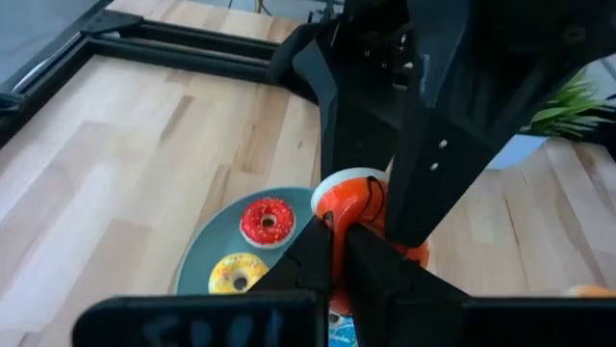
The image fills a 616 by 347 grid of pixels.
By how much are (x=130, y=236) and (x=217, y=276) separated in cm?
9.5

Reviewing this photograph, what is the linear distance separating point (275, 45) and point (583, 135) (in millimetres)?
466

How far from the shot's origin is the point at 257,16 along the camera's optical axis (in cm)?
53.4

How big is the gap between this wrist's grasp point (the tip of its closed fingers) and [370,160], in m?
0.04

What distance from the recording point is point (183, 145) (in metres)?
0.35

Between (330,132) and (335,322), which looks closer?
(330,132)

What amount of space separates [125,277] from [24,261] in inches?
3.26

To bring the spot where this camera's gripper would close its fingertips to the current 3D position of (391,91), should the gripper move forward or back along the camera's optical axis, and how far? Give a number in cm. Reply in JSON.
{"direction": "forward", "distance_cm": 3.9}

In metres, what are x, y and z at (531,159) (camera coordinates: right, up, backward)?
(0.292, 0.022, -0.407)

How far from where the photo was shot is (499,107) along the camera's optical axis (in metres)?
0.09

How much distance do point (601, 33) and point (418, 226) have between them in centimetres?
7.0

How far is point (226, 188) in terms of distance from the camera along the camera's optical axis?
32.3 cm

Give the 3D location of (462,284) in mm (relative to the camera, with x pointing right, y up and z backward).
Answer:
(142, -102, -290)

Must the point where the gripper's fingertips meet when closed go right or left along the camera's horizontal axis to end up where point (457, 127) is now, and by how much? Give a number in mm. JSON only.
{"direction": "right", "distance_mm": 31}

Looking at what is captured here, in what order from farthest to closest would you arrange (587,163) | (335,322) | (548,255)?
(587,163)
(548,255)
(335,322)

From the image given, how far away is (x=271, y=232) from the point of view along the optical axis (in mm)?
277

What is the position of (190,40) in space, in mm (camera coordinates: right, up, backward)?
(-179, 202, -459)

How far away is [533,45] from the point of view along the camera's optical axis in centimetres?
9.0

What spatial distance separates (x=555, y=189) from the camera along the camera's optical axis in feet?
1.25

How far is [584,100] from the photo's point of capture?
301 mm

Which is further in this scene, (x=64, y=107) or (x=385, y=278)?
(x=64, y=107)

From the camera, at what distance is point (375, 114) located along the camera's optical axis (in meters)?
0.14

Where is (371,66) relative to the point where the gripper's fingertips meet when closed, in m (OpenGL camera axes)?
(0.018, 0.070, -0.035)

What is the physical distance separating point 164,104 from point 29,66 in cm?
16.7

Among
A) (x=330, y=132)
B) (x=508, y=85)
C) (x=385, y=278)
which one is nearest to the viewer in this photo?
(x=385, y=278)

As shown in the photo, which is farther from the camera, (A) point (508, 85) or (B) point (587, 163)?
(B) point (587, 163)

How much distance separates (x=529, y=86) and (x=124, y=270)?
29.9 centimetres
